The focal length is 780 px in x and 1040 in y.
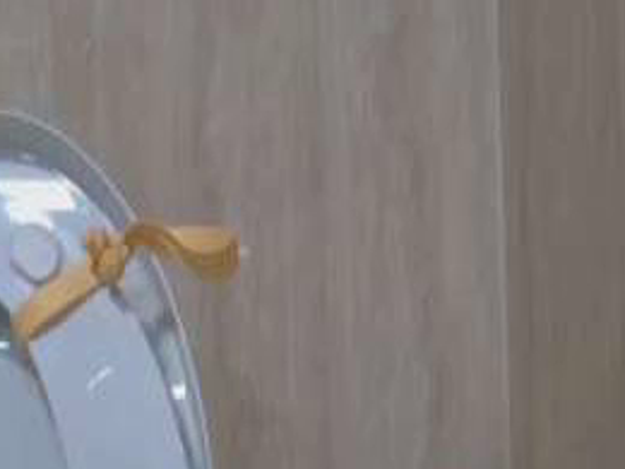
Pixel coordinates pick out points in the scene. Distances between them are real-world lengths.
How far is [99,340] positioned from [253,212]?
0.332m

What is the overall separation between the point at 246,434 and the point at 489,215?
0.977 feet

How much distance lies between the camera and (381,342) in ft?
2.667

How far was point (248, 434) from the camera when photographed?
0.795 meters

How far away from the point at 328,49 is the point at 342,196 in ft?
0.378

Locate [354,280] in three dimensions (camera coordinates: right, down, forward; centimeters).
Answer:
(4.0, 3.6, 81.9)

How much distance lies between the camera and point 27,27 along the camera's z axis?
0.807 metres

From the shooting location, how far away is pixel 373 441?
80.2 cm

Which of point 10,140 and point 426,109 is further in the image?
point 426,109

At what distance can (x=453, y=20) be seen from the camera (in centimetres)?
85.2

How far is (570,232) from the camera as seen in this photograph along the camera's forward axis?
2.222 feet

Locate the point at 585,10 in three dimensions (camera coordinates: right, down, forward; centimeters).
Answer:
(20.3, -12.5, 65.4)

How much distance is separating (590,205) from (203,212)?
0.365 metres

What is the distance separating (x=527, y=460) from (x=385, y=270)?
7.68 inches

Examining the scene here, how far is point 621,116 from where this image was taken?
59.7 centimetres

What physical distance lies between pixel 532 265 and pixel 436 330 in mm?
109

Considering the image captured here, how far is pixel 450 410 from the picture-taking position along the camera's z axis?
80.8cm

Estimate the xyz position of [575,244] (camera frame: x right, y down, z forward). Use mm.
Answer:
(206, 8, 667)

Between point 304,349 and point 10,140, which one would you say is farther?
point 304,349

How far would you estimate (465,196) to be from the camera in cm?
83.4

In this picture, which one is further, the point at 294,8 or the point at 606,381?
the point at 294,8
